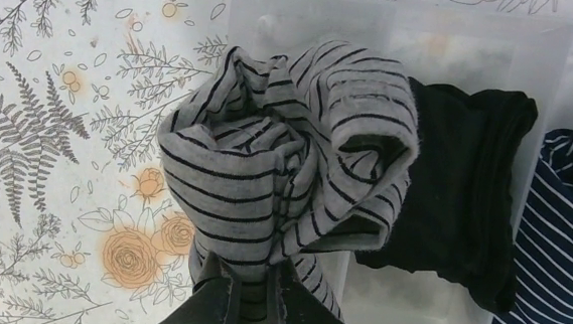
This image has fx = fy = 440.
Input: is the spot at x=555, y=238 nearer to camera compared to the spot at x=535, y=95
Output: Yes.
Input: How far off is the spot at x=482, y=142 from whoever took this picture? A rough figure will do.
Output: About 20 cm from the camera.
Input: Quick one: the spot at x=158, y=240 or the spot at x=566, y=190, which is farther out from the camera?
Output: The spot at x=158, y=240 sits farther back.
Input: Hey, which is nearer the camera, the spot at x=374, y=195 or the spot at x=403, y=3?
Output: The closer one is the spot at x=374, y=195.
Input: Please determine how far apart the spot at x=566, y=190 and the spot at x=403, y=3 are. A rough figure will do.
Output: Roughly 13 cm in a straight line.
